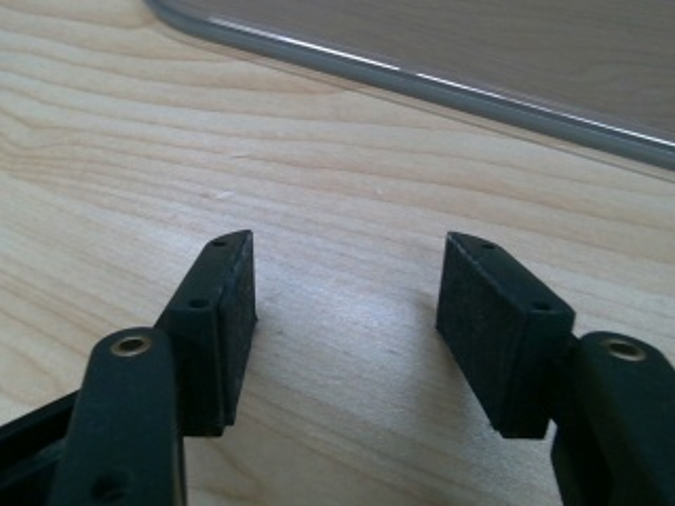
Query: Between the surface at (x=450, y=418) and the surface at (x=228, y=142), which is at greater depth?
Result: The surface at (x=228, y=142) is further.
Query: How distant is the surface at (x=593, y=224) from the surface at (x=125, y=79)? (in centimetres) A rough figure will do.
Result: Roughly 15 cm in a straight line.
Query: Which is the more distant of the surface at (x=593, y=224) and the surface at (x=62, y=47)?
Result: Farther: the surface at (x=62, y=47)
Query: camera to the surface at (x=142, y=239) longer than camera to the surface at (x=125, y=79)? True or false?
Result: False.
